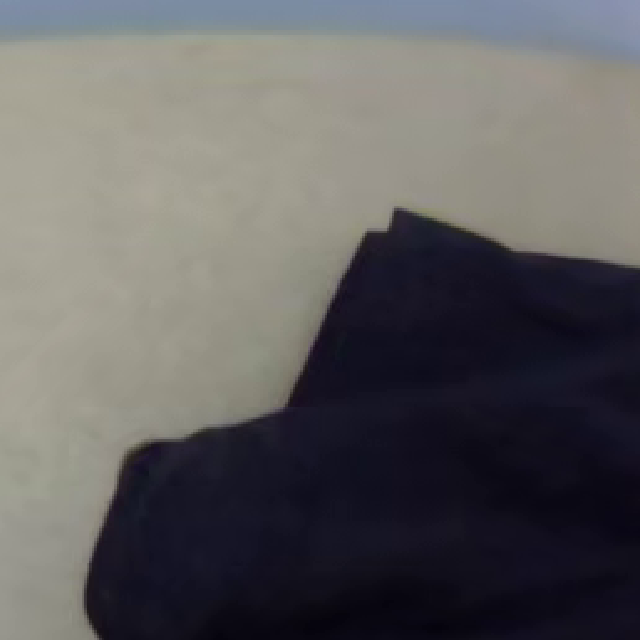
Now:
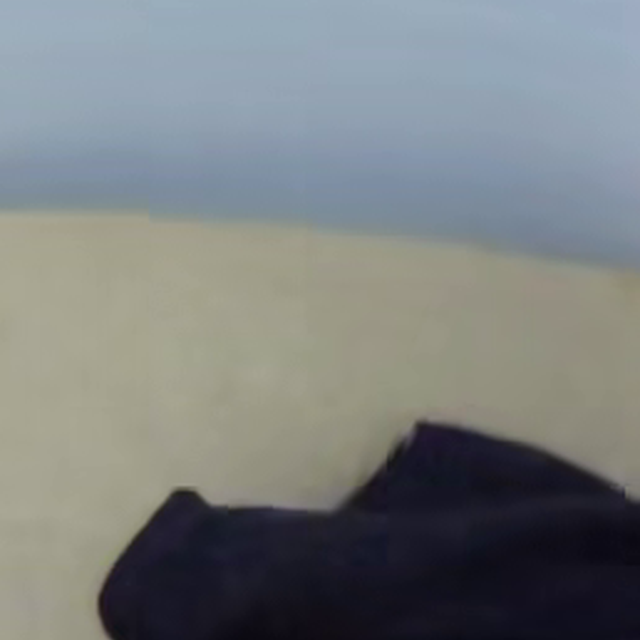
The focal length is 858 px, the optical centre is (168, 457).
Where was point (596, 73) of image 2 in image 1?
out of view
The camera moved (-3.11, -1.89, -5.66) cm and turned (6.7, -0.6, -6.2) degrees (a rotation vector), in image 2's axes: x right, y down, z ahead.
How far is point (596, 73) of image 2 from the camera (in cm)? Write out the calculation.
Match in image 1: out of view, so can't triangulate
Depth by eye ≈ 30.0 cm
